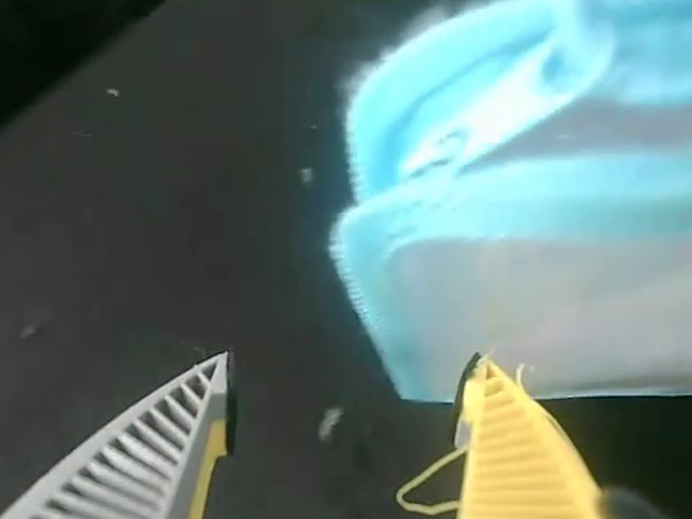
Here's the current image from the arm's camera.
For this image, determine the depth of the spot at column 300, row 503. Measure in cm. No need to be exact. 31
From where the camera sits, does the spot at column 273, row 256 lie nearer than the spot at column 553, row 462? no
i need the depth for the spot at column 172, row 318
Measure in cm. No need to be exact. 39
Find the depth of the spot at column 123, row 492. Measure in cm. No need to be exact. 9
